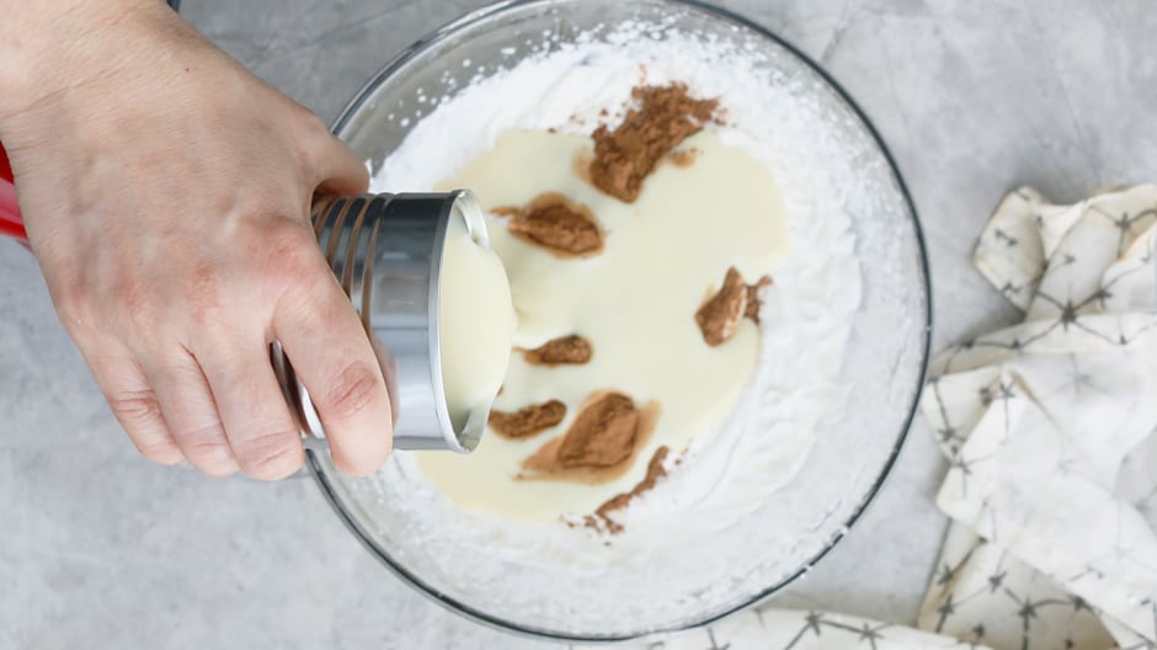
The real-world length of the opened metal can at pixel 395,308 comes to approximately 75mm.
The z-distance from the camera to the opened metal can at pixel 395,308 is 439mm.
